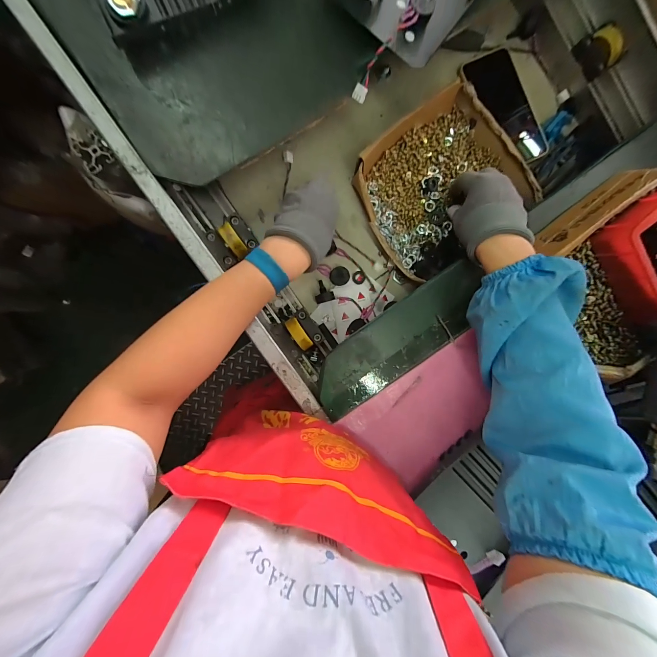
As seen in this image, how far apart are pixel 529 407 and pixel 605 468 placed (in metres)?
0.065

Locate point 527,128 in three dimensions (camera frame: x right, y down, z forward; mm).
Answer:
(298, -301, 445)

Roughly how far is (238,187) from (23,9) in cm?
26.2

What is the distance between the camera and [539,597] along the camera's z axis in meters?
0.205

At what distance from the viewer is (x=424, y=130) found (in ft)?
1.339

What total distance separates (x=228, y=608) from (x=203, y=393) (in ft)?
3.336

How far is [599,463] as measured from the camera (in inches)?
9.47

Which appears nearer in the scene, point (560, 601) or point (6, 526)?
point (6, 526)

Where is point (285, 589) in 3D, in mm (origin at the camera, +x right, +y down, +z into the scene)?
(-28, 173, 196)

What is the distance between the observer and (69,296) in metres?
1.055

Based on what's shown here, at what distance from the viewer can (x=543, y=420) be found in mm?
268

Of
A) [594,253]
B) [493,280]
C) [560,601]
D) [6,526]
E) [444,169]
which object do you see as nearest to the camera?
[6,526]

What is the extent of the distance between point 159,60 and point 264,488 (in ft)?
1.480

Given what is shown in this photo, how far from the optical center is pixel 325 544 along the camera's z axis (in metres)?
0.227

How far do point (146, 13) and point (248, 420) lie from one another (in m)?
0.476

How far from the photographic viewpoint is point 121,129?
327mm

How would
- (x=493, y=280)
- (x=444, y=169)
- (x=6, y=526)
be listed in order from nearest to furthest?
(x=6, y=526)
(x=493, y=280)
(x=444, y=169)

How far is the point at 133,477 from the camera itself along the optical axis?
214 mm

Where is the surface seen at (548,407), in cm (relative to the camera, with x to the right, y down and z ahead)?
(19.8, 7.1, 26.6)

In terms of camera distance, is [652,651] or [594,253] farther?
[594,253]

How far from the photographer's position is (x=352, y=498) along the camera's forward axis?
0.257 m

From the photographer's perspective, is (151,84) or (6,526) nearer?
(6,526)

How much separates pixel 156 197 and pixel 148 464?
0.931 feet
